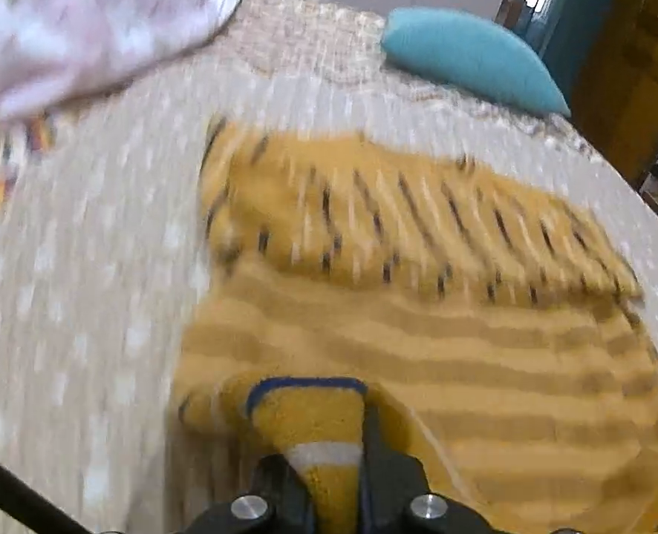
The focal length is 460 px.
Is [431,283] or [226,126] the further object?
[226,126]

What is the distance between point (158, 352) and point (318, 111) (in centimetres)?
41.9

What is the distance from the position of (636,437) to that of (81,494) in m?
0.334

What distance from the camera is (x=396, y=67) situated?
885 millimetres

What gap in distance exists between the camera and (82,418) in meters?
0.191

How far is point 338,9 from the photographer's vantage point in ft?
4.204

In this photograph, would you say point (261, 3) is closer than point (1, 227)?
No

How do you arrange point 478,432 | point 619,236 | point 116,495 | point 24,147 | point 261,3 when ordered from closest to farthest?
1. point 116,495
2. point 478,432
3. point 24,147
4. point 619,236
5. point 261,3

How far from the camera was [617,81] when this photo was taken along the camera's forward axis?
8.128 feet

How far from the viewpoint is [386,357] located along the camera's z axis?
0.266 meters

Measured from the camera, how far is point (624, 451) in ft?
0.771

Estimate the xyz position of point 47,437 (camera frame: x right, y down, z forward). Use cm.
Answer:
(-13.4, 7.8, 17.5)

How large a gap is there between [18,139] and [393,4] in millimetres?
2028

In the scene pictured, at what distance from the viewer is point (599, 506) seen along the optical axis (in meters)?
0.200

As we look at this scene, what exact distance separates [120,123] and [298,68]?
381 mm

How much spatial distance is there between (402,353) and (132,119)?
0.379 m

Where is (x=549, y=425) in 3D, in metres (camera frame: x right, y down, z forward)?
(0.137, 0.097, 0.247)

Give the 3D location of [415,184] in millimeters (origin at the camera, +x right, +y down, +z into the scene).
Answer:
(82, -79, 424)

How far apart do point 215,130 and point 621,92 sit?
310.1 cm

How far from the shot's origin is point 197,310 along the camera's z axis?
0.266m

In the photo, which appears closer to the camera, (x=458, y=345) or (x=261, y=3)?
(x=458, y=345)

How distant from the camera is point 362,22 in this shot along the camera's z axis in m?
1.183

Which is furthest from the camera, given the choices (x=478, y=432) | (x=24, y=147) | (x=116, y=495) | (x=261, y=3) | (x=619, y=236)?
(x=261, y=3)
